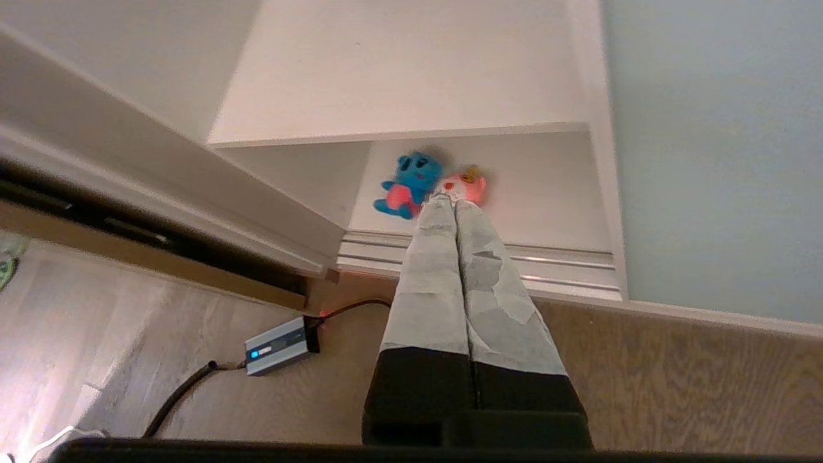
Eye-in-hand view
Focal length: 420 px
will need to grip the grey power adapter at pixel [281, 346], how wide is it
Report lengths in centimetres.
11.2
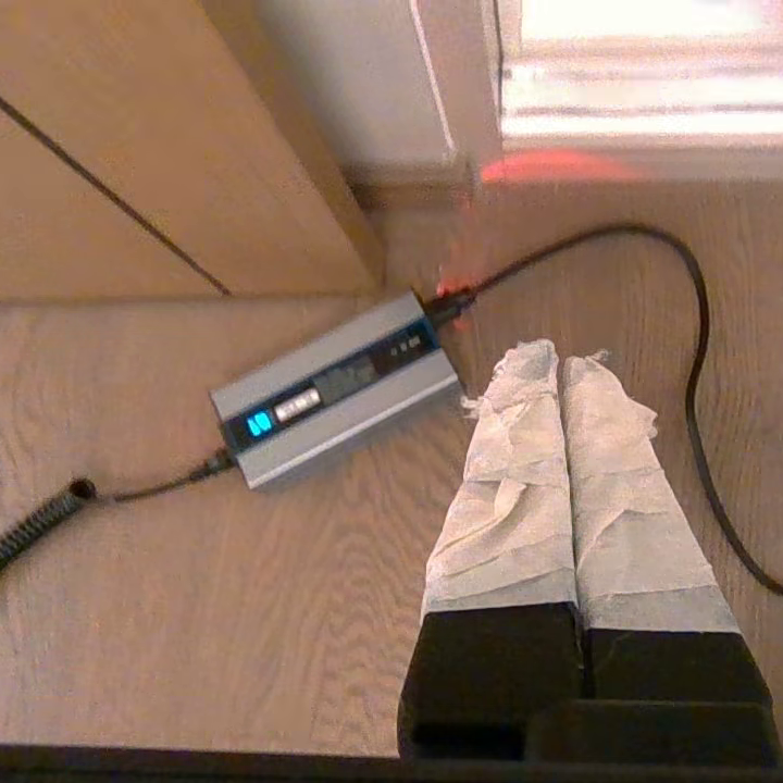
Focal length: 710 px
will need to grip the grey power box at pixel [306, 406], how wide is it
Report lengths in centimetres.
10.6
